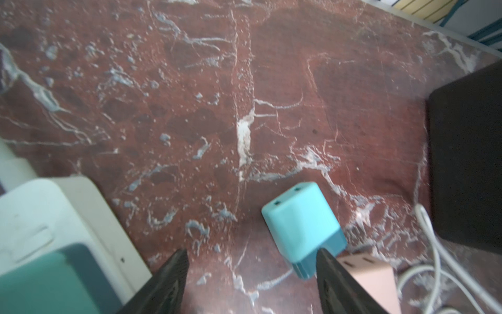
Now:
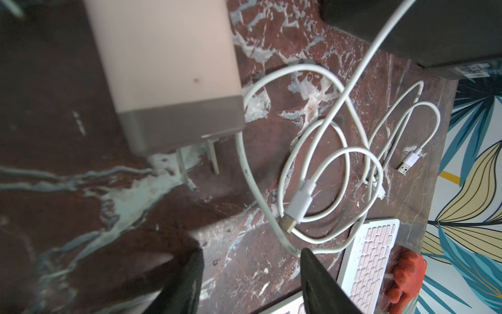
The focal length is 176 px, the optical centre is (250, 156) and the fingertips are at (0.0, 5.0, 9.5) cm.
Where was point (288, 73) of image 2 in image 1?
[414, 273]
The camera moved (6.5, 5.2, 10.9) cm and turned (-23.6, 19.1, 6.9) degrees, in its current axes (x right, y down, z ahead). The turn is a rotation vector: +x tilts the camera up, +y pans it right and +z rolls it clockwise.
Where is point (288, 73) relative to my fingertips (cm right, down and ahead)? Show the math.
Match in image 1: (414, 273)
Lens distortion: small, but non-square pixels can throw off triangulation
Depth ~ 11.1 cm
Right of the camera ~ 2.4 cm
Down from the camera ~ -4.9 cm
Offset = (right, down, depth) - fingertips = (2.4, -4.9, 11.1) - (0.0, 5.0, 9.5) = (2.4, -9.9, 1.6) cm
Between the fingers? no
